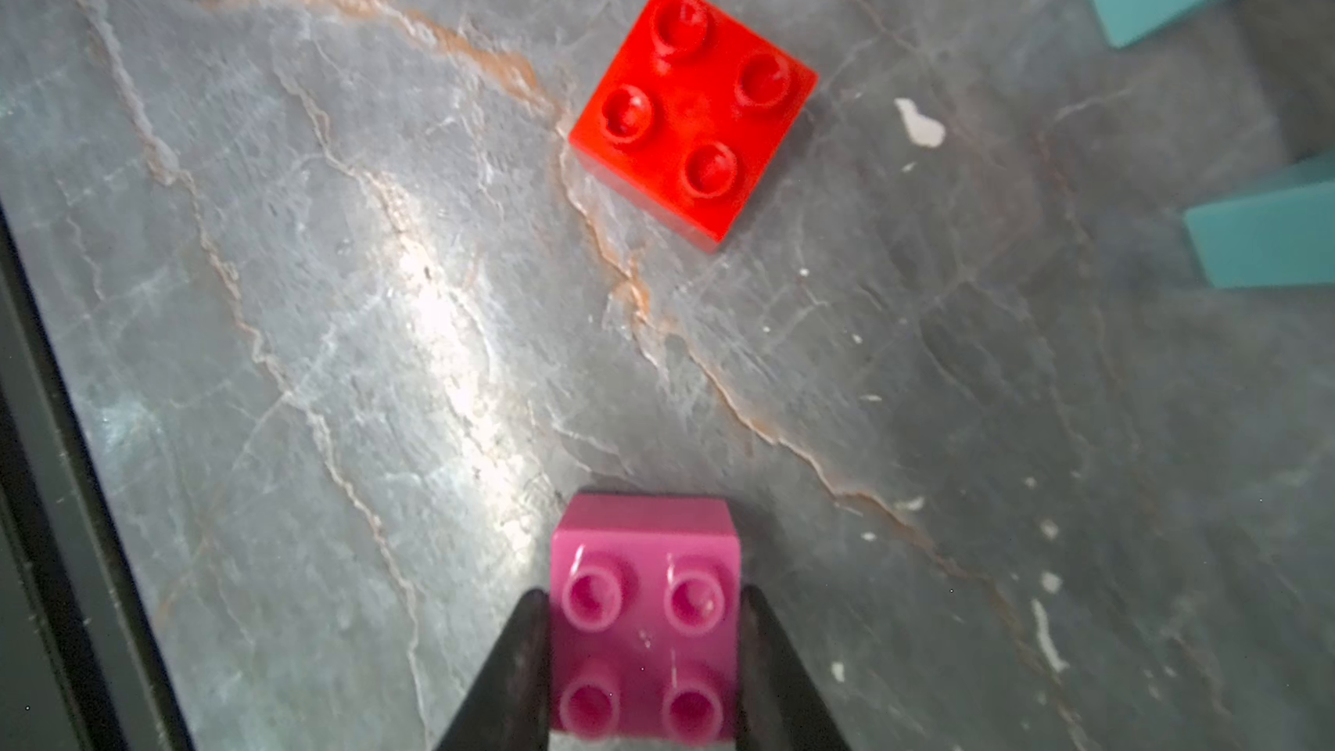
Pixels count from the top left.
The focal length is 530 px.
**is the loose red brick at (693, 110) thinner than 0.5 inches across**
no

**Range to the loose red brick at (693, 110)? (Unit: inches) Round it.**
about 4 inches

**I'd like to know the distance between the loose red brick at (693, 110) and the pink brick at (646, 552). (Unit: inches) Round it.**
about 3 inches

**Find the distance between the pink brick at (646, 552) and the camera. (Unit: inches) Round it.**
about 3 inches

